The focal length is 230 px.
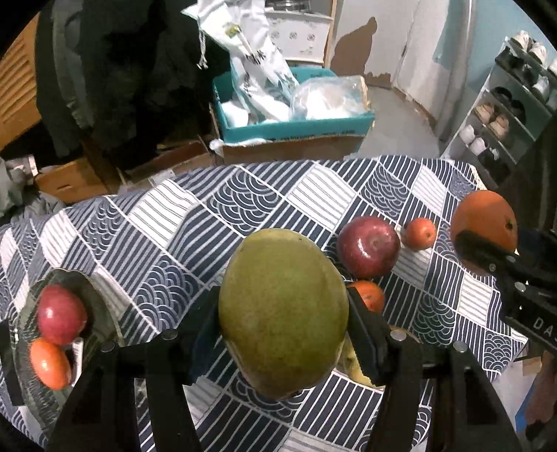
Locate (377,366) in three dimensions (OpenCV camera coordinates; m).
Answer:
(0.033, 0.046, 0.059)

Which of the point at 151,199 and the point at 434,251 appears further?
the point at 434,251

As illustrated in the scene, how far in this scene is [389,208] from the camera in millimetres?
307

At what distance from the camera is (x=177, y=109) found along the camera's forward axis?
1.584 feet

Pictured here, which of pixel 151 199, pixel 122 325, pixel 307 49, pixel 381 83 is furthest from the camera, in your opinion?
pixel 381 83

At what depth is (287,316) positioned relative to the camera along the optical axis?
76mm

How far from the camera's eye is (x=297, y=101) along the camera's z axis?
450 mm

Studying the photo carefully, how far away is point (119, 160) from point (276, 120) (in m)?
0.576

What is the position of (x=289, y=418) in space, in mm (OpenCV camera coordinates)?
(10, 179, 154)

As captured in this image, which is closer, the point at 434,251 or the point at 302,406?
the point at 302,406

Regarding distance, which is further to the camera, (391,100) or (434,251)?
(391,100)

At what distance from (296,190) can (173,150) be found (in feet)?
1.798

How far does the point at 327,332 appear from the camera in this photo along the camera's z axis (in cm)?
7.8

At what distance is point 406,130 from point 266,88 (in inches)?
43.44

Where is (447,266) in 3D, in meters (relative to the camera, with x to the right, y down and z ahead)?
(0.252, 0.060, 0.266)

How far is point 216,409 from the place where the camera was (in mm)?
148

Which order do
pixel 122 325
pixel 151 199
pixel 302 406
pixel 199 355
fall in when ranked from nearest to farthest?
pixel 199 355 < pixel 302 406 < pixel 122 325 < pixel 151 199

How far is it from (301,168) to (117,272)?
0.274m

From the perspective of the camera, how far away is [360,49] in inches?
45.80

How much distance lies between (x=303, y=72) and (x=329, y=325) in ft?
2.256

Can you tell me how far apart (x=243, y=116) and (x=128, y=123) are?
266 millimetres

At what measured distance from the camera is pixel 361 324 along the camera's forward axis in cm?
7.9

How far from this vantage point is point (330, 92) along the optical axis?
444mm
